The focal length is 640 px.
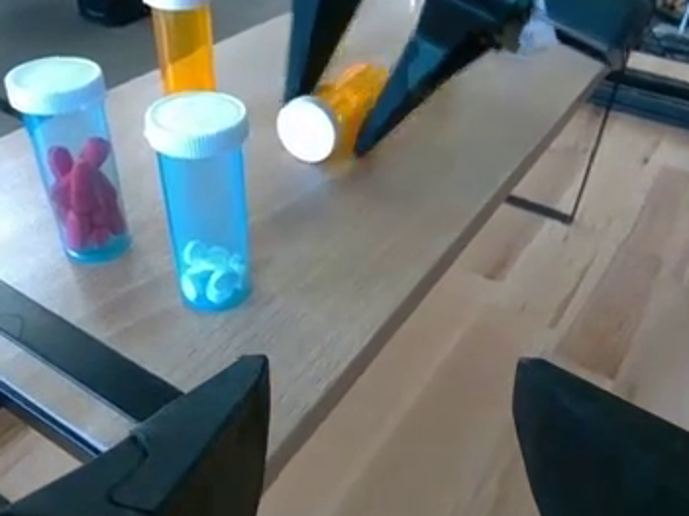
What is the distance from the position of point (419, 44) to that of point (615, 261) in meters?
0.280

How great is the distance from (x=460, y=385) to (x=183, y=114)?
0.840 ft

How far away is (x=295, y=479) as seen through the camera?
32.0 cm

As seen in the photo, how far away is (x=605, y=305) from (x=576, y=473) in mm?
378

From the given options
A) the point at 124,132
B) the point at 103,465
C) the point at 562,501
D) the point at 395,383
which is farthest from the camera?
the point at 395,383

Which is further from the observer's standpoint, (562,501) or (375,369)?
(375,369)

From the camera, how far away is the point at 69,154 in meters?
0.197

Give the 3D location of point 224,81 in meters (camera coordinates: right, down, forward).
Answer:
(-0.063, -0.093, 0.337)

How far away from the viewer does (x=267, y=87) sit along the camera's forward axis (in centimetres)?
33.3

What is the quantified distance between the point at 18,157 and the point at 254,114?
0.106m

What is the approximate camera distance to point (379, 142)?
0.276 meters

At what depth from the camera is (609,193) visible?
0.545 m

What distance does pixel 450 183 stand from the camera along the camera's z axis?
26.5cm

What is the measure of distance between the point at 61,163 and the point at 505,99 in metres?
0.223

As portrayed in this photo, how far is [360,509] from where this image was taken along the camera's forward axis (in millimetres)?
309

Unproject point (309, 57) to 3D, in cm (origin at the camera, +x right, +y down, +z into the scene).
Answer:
(-1.4, -7.9, 25.5)

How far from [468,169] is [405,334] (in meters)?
0.157

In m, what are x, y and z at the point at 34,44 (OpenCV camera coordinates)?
(-1.475, -1.016, 3.038)

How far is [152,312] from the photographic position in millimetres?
200

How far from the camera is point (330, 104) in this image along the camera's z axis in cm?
25.8

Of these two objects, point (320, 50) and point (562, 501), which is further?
point (320, 50)

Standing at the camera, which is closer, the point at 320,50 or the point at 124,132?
the point at 320,50

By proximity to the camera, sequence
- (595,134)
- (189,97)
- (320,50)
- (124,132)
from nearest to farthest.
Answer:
(189,97), (320,50), (124,132), (595,134)
